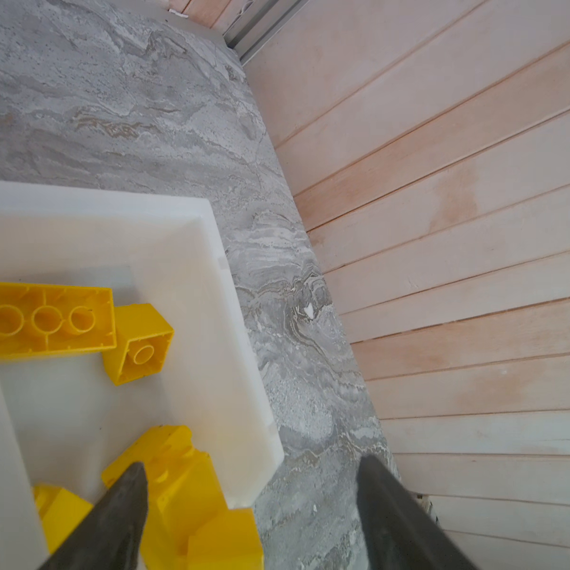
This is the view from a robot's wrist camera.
[request] does the gripper's pointing line pass within 4.5cm of the yellow lego at (137, 357)
(Y/N)
[reply] N
[request] Tell me the distance from the viewpoint to the yellow lego at (137, 357). Answer in centimetres.
[reply] 19.1cm
